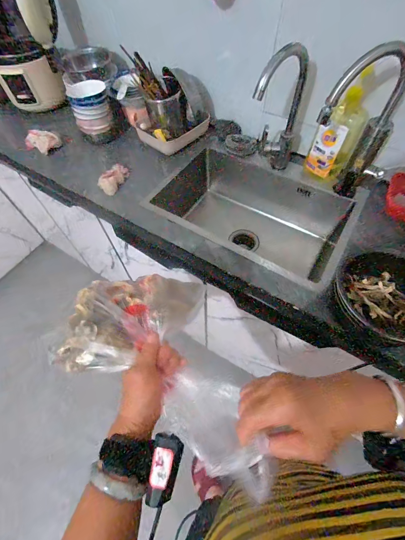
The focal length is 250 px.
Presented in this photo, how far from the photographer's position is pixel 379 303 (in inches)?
21.55

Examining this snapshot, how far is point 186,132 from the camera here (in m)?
0.860

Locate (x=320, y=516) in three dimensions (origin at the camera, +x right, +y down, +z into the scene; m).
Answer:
(0.107, 0.223, 0.231)

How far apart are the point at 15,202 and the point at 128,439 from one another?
1560 millimetres

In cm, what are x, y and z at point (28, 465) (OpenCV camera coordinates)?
(-94.5, 106.0, 137.8)

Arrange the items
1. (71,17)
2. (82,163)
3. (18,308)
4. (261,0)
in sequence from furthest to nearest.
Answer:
(18,308) > (71,17) > (82,163) > (261,0)

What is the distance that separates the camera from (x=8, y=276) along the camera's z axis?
1.521 metres

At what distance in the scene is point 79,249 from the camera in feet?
4.265

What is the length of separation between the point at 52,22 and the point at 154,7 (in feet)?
1.274

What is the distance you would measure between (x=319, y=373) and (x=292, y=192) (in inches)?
22.75

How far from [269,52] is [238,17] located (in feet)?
0.387

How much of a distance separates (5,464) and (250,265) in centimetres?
167.4

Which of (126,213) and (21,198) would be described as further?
(21,198)

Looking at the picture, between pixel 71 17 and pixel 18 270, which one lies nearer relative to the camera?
pixel 71 17

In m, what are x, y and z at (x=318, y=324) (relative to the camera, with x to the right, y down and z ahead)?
(0.266, 0.126, 0.585)

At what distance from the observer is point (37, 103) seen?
0.984 m

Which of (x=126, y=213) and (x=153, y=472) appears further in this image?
(x=126, y=213)

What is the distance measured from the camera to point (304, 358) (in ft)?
2.235

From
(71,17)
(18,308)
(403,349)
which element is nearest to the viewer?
(403,349)

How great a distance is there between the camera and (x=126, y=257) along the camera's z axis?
37.45 inches

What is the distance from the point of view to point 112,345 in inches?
13.68

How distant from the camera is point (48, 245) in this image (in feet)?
5.473

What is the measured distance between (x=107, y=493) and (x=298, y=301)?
1.616ft
